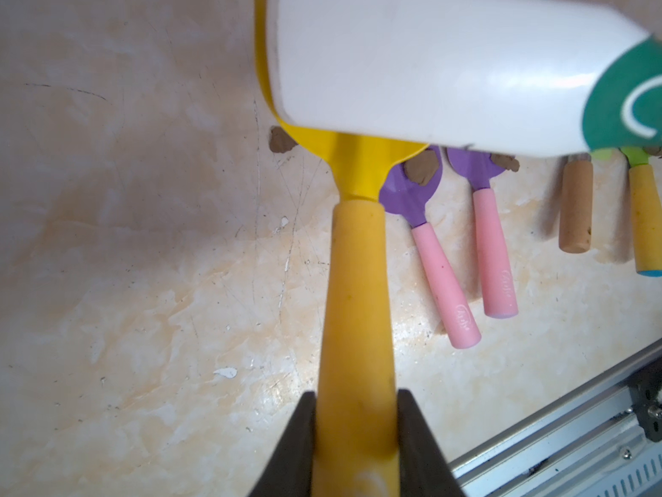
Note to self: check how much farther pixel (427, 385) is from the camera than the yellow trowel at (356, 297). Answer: roughly 17.3 cm
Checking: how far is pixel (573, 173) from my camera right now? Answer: roughly 24.7 cm
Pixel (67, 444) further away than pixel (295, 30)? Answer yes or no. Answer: yes
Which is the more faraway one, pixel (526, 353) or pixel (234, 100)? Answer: pixel (526, 353)
